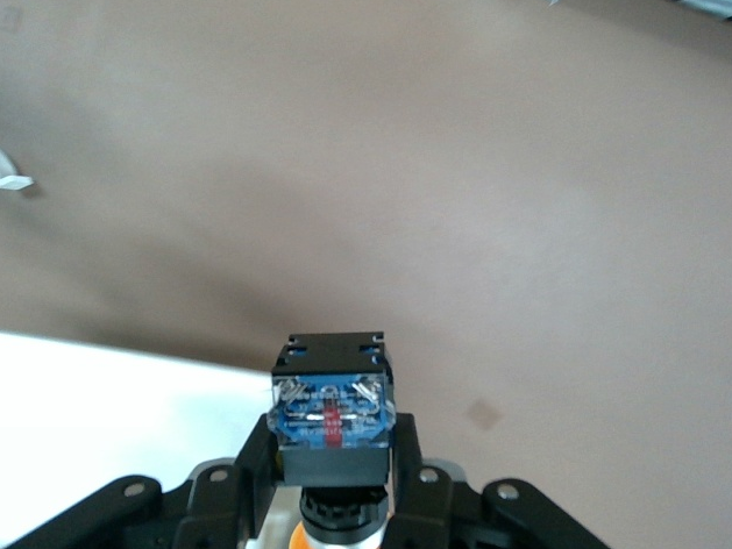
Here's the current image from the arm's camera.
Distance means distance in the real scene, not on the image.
Measure how far point (336, 380) and point (111, 120) are from each other. Tell me briefly.
=> The Euclidean distance from point (336, 380) to point (111, 120) measures 51.9 centimetres.
is point (709, 62) closer than 90 centimetres to the camera
Return a boolean.
=> true
What's the depth to point (336, 380)? Tell me briefly.
=> The photo places point (336, 380) at a depth of 12.4 centimetres.
